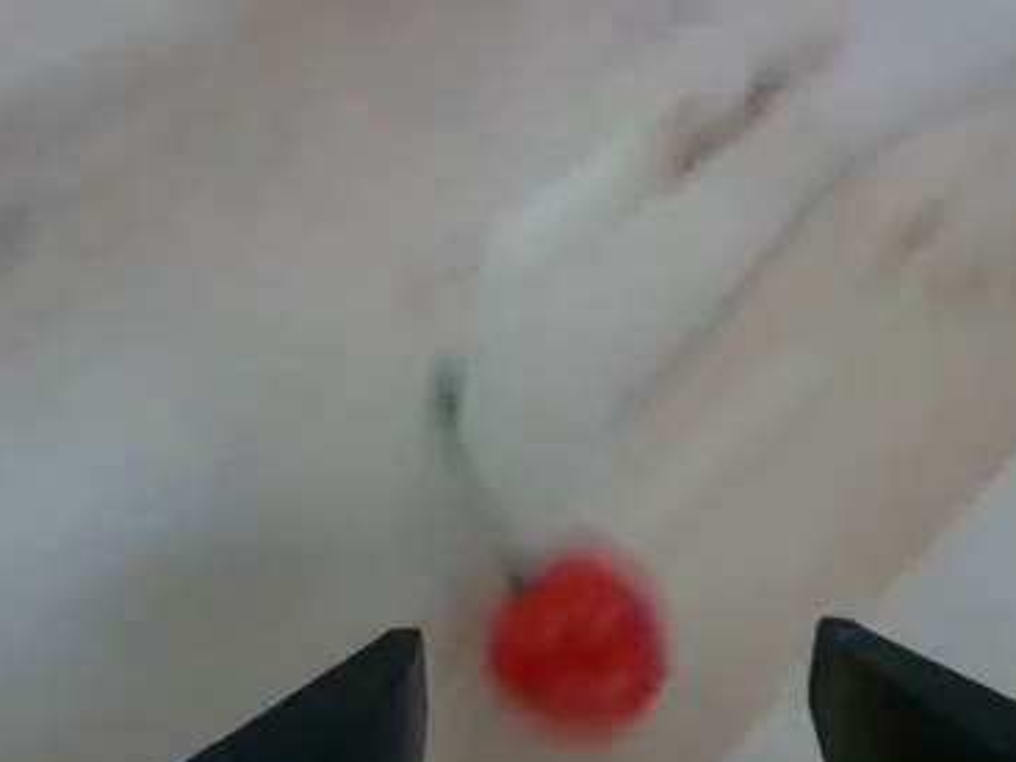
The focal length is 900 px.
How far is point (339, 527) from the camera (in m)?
0.119
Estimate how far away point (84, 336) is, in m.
0.110
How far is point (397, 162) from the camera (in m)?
0.125
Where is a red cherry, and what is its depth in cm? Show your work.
Pixel: (574, 652)
Opposite edges: (523, 588), (647, 711)
Size in the image = sqrt((647 - 523)^2 + (711 - 588)^2) = 175 px
Actual size ≈ 2.4 cm
Depth = focal length * actual size / size in the image = 900 * 2.4 / 175 = 12.3 cm
